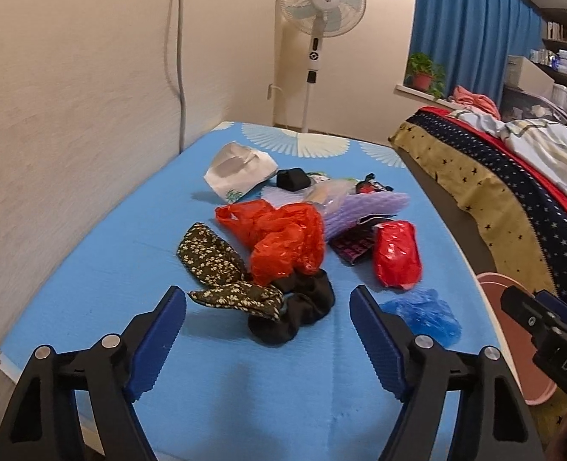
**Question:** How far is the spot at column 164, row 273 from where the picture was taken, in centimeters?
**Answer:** Relative to the camera, the spot at column 164, row 273 sits at a depth of 23.1 cm.

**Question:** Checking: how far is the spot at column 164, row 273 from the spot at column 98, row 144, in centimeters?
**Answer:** The actual distance between the spot at column 164, row 273 and the spot at column 98, row 144 is close to 16.7 cm.

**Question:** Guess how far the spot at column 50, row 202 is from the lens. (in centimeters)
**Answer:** The distance between the lens and the spot at column 50, row 202 is 17.7 cm.

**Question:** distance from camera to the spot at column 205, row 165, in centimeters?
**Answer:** Measured from the camera, the spot at column 205, row 165 is 41.6 cm away.

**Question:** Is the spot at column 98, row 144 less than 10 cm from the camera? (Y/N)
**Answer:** N

